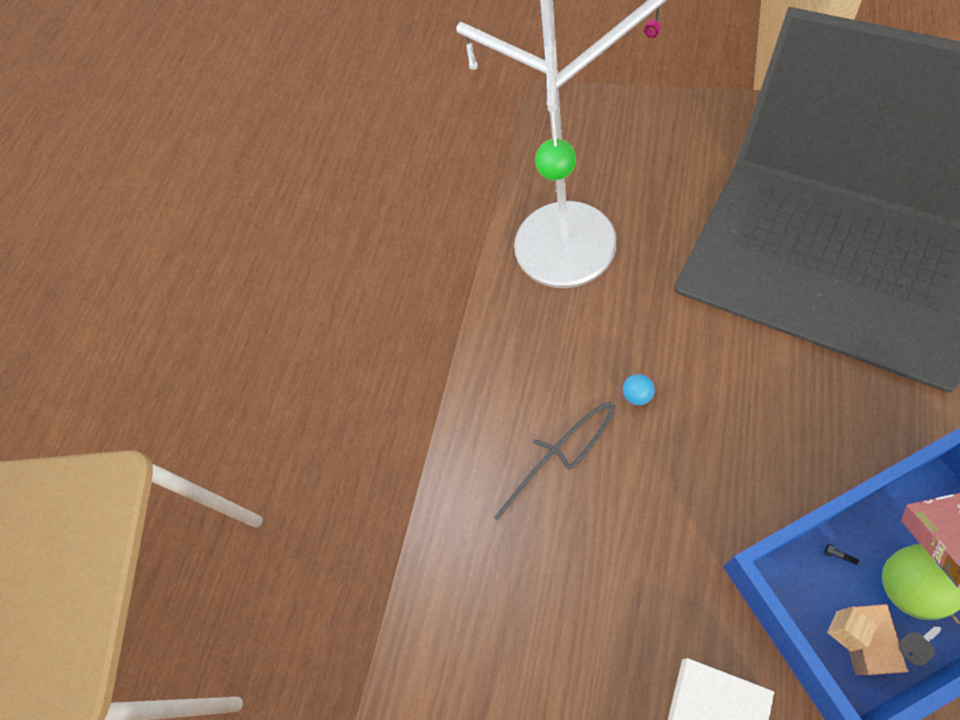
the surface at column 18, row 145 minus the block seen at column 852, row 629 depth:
161 cm.
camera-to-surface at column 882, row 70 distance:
83 cm.
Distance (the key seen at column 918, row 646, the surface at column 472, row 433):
54 cm.
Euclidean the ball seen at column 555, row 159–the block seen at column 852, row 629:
55 cm.
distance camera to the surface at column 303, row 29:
230 cm.
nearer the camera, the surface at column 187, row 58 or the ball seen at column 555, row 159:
The ball seen at column 555, row 159.
